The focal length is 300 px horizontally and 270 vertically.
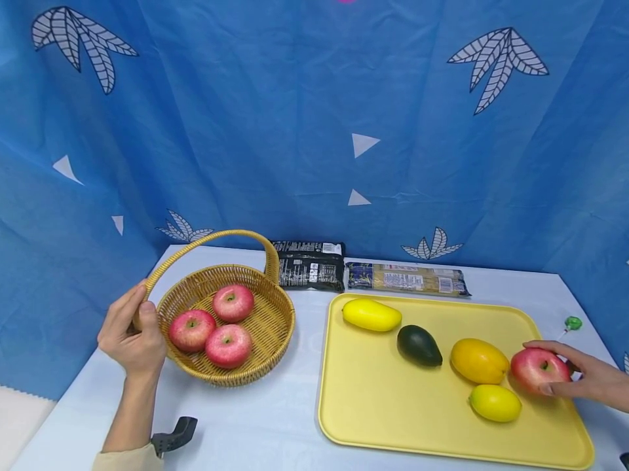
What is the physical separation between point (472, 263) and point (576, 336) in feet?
0.83

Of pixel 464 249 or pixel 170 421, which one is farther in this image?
pixel 464 249

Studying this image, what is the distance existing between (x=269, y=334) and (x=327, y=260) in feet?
0.75

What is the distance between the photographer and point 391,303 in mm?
614

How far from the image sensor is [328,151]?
563 mm

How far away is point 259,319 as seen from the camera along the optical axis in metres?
0.64

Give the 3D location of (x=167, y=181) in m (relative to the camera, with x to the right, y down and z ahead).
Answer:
(-0.320, -0.131, 0.666)

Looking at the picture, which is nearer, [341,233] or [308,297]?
[308,297]

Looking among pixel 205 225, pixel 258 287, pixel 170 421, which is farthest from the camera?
pixel 205 225

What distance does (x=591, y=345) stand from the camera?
0.59 m

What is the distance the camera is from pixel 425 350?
0.55 meters

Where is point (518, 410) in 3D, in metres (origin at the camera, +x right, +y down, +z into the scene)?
(0.327, 0.312, 0.473)

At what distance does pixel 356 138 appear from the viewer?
1.755 feet

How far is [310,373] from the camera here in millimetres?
559

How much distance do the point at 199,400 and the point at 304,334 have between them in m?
0.22

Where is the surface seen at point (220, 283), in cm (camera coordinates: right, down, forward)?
(-21.1, 12.1, 68.3)

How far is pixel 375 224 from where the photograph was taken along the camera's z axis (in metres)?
0.71

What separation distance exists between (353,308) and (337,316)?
4.5cm

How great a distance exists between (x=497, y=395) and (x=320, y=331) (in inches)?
12.68

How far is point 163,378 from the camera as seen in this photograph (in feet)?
1.80

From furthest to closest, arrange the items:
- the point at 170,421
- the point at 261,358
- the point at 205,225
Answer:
the point at 205,225
the point at 261,358
the point at 170,421

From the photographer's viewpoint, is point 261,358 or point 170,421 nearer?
point 170,421

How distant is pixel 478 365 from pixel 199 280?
56.3 cm
